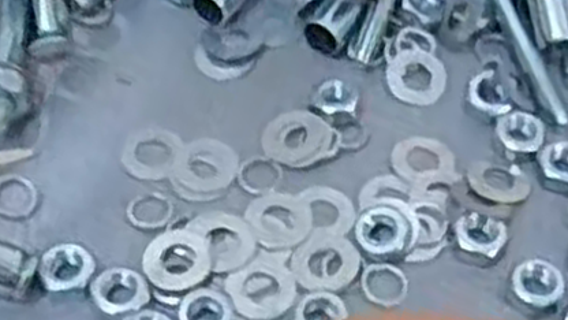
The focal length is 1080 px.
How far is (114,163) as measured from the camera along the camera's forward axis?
0.28 m

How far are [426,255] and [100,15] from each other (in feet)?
0.38

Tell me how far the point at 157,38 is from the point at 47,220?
0.07 m

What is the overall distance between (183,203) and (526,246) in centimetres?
8.5

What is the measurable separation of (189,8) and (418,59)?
6.6cm

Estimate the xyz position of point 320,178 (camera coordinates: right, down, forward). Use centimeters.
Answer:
(0.9, 0.5, 27.6)

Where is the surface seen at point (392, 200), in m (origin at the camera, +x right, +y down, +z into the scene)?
(0.027, 0.010, 0.269)

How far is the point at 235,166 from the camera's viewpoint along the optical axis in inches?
10.89

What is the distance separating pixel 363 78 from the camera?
0.962 ft

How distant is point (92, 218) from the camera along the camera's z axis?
0.868ft

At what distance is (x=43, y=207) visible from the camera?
0.27 meters

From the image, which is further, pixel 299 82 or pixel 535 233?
pixel 299 82

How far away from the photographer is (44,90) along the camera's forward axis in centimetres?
28.7

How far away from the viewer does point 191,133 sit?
0.28 metres

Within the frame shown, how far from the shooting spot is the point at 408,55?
297 millimetres

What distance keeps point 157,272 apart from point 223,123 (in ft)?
0.16

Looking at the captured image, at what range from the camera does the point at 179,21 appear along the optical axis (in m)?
0.31

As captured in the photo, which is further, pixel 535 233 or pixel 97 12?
pixel 97 12

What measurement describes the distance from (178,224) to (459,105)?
83 mm

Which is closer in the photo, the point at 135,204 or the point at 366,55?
the point at 135,204

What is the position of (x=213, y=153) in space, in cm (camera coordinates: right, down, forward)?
(-1.8, -0.2, 27.9)
